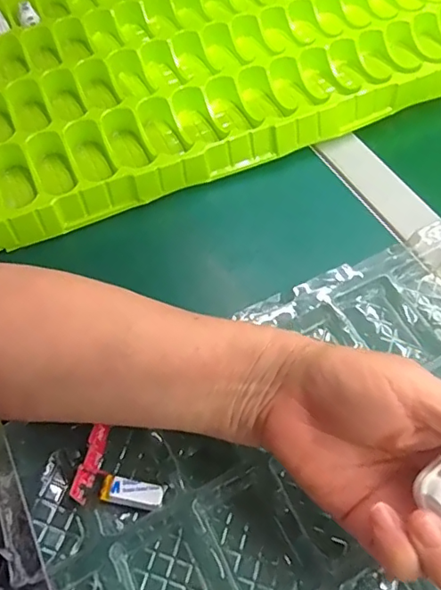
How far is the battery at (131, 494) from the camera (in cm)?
28.3
